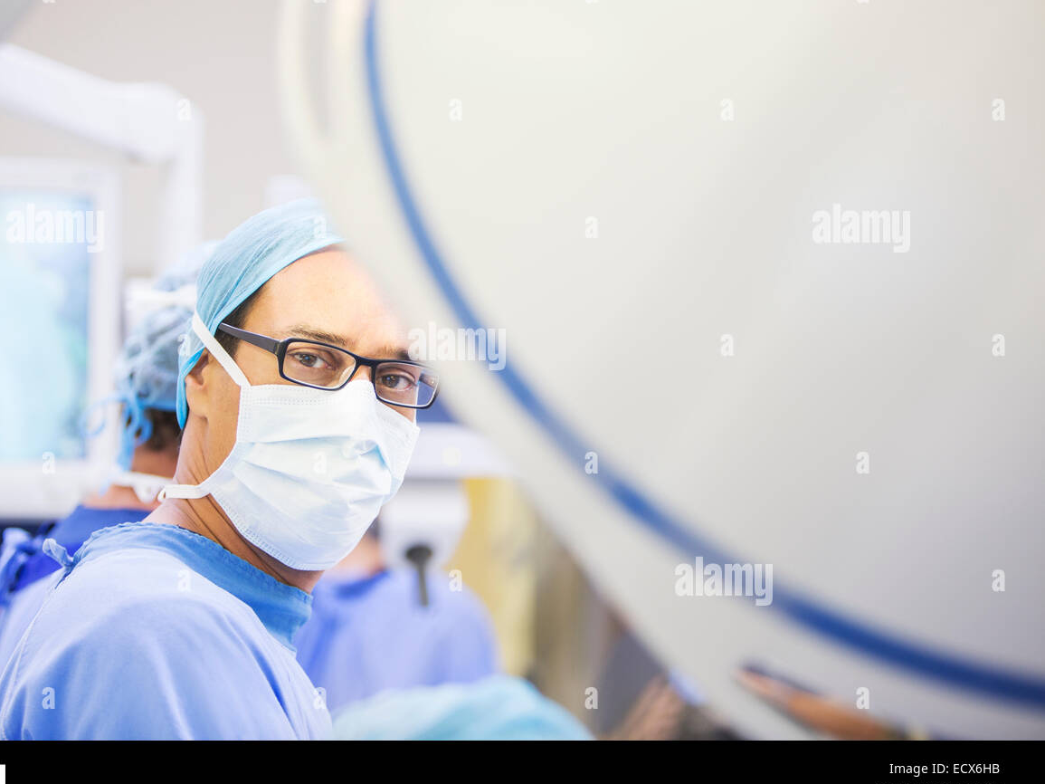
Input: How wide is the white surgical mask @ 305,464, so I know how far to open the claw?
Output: 144mm
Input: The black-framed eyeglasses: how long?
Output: 139mm
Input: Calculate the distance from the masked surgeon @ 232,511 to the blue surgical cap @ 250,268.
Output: 154mm
